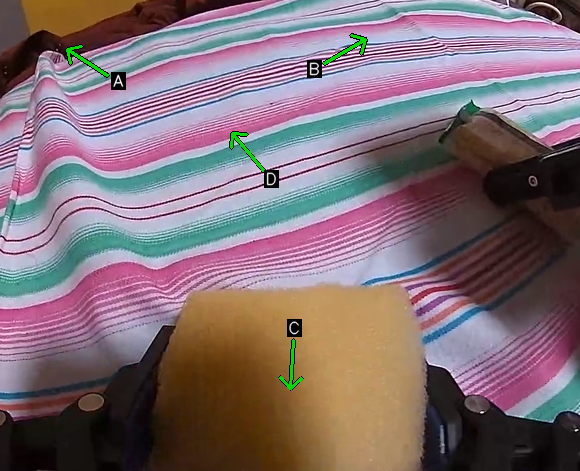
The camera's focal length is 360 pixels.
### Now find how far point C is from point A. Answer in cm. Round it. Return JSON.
{"result_cm": 58}

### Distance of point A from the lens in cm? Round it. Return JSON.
{"result_cm": 42}

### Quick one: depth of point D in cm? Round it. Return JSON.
{"result_cm": 19}

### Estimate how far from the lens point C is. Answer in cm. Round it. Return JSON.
{"result_cm": 8}

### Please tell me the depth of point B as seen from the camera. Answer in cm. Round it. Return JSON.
{"result_cm": 26}

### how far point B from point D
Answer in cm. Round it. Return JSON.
{"result_cm": 16}

